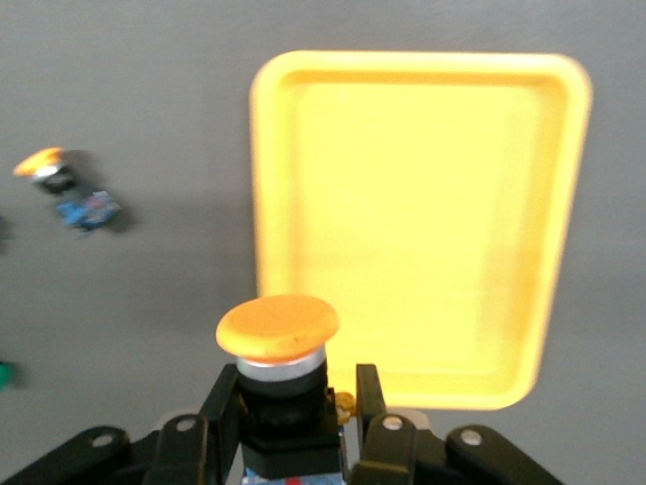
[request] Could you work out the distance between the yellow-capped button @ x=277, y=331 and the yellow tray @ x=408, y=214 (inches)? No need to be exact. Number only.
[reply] 12
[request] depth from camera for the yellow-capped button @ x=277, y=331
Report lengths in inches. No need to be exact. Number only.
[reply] 5
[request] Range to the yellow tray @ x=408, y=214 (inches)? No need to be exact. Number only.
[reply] 16
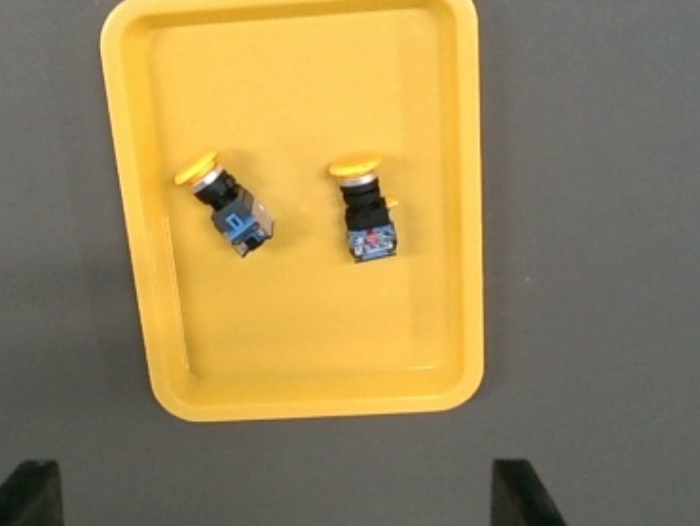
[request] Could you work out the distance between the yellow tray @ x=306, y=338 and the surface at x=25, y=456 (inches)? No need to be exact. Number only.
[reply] 11
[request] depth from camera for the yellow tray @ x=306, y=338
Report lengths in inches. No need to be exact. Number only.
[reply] 24
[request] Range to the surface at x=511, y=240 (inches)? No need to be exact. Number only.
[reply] 23
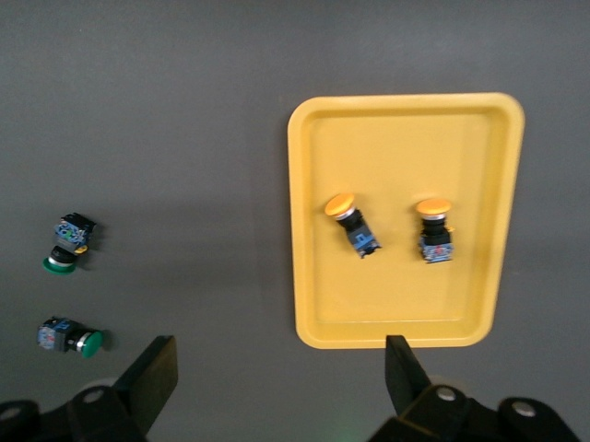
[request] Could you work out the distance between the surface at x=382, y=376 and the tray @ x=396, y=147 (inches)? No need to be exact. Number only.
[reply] 14
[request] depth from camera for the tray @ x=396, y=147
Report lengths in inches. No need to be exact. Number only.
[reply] 17
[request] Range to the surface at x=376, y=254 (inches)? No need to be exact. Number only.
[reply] 19
